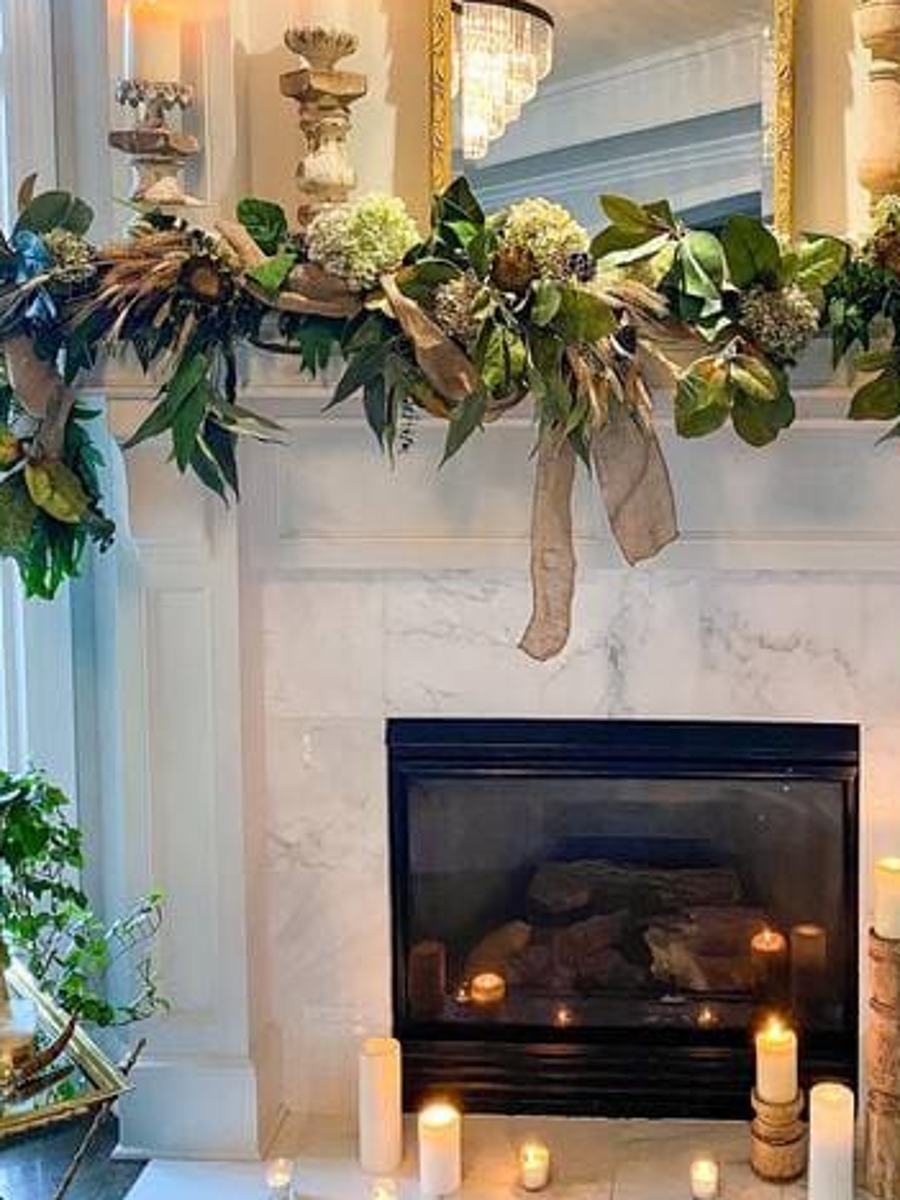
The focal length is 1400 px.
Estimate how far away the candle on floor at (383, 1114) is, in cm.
234.8
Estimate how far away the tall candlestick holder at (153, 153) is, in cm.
224.2
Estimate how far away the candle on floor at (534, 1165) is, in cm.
229.9
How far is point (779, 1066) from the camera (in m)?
2.359
